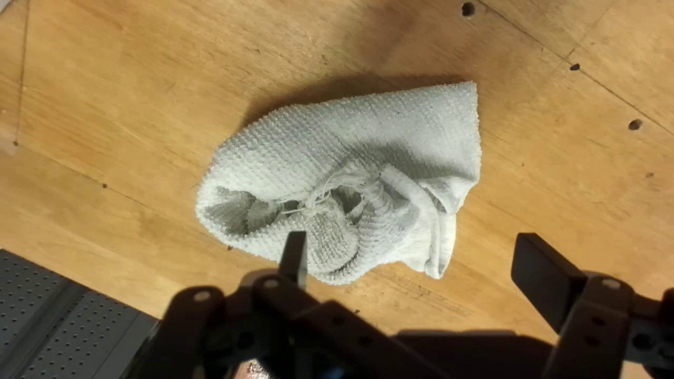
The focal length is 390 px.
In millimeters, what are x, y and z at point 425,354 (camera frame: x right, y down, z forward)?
(19, 37, 87)

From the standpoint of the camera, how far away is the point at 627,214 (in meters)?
0.34

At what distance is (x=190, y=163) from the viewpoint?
1.175 ft

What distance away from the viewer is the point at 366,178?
0.27 meters

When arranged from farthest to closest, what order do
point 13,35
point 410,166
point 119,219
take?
point 119,219 > point 13,35 > point 410,166

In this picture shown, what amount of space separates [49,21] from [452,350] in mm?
376

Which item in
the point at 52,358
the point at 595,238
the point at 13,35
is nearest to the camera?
the point at 13,35

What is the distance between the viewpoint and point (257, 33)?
0.30m

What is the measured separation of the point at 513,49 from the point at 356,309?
0.30m

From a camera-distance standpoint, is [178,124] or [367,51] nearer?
[367,51]

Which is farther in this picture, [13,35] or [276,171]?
[13,35]

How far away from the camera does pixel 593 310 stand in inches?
3.72

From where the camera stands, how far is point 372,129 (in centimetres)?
27.3

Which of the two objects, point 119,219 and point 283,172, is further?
point 119,219

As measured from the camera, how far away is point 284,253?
13.5cm

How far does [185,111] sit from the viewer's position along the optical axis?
1.093ft

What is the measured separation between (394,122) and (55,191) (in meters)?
0.35

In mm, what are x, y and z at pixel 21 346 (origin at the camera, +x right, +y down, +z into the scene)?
(-696, 340, 847)

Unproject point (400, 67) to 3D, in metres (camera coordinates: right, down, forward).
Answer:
(0.048, -0.096, 0.299)

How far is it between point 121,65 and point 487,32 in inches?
11.40

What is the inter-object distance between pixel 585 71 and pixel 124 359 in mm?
1068

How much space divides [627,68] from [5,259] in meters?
1.25

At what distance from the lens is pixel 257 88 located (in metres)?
0.32
